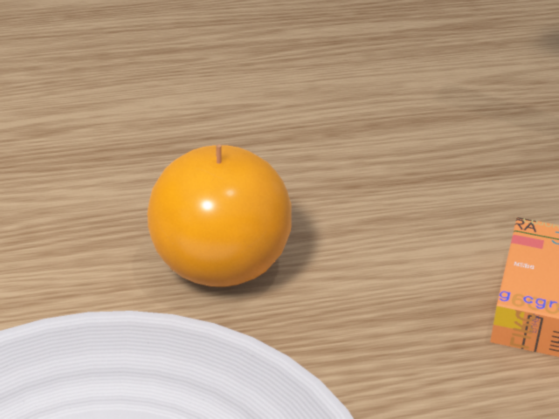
- Estimate how far the point at x=244, y=229 lies from the point at x=159, y=230 in the physical scene. (Unit: m) Leave out the unit.
= 0.045
- How far off is the point at x=244, y=229 from whoever took this picture in m? Leave out the unit.
= 0.584
- What distance is the point at x=177, y=380 from the camera at in m? Leave out the unit.
= 0.559
- For this image, is the camera closer to the point at x=93, y=250 or not, when compared with the point at x=133, y=414? (yes/no)
= No
- depth of the point at x=159, y=230
(Unit: m) Leave out the unit.
= 0.595
- how about the point at x=164, y=187, is it farther than 1 metre from the camera
(yes/no)
= No
